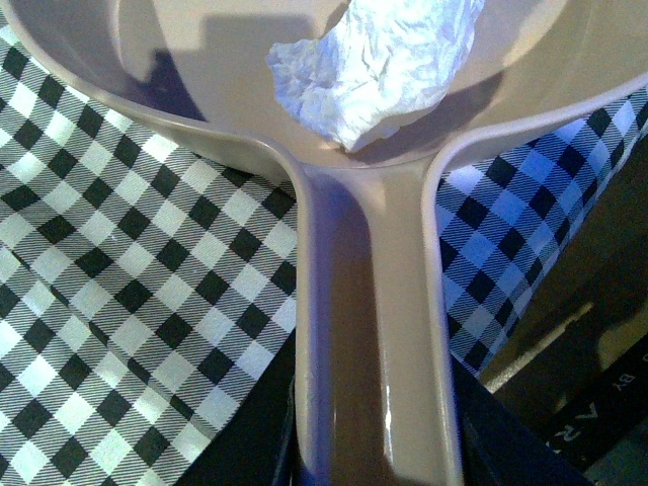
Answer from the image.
**how far away is the spot at pixel 503,250 from the camera in this shot
Report lengths in millimeters. A rough figure will do.**
153 millimetres

**Does the gap between the lens and the spot at pixel 119,329 exceed 80 millimetres?**
yes

**What's the camera's distance to the spot at pixel 35,71, in millimeters? A rough figure will do.**
169 millimetres

**Tell me the distance between the spot at pixel 168,42 and the spot at pixel 546,360. Report lengths in millimeters. A rough figure will do.**
695 millimetres

**How far back from the lens is the spot at pixel 546,360, in millimeters? A rough figure will do.**
647 millimetres

**Work out which of the spot at pixel 168,42 and the spot at pixel 349,344 is closer to the camera.**
the spot at pixel 349,344

**distance from camera to the spot at pixel 143,233, in millimeters? A rough figure will do.**
156 millimetres

